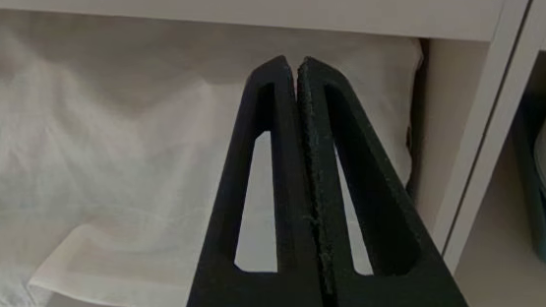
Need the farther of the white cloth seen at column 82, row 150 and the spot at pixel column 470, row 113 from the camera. white cloth seen at column 82, row 150
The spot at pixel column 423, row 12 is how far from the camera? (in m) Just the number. 0.440
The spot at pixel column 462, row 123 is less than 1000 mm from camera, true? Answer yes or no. yes
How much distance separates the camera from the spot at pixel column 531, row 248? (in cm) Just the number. 80.5
